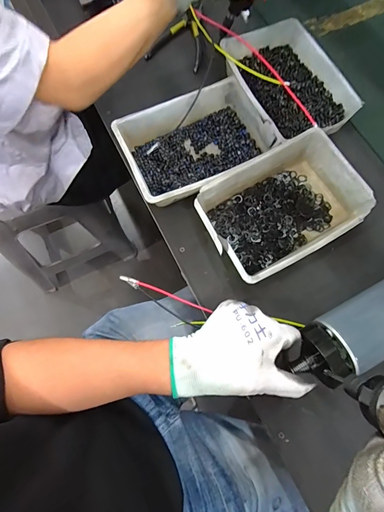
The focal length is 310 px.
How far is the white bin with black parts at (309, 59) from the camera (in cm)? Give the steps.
Opposite edges: (252, 30), (330, 134)
Physical size ≈ 20.3 cm
Size in the image = √((330 − 252)² + (134 − 30)²) = 130 px
Distance = focal length × physical size / size in the image = 310 × 20.3 / 130 = 48.4 cm
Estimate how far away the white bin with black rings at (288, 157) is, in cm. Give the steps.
Opposite edges: (215, 247), (356, 171)
Physical size ≈ 21.4 cm
Size in the image = √((356 − 215)² + (247 − 171)²) = 160 px
Distance = focal length × physical size / size in the image = 310 × 21.4 / 160 = 41.5 cm
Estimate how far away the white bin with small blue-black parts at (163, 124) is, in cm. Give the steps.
Opposite edges: (136, 182), (268, 122)
Physical size ≈ 20.9 cm
Size in the image = √((268 − 136)² + (182 − 122)²) = 145 px
Distance = focal length × physical size / size in the image = 310 × 20.9 / 145 = 44.7 cm
